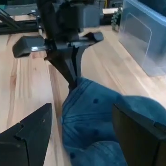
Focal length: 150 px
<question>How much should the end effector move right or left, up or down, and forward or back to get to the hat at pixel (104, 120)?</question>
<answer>right by 4.3 cm, down by 8.1 cm, forward by 10.4 cm</answer>
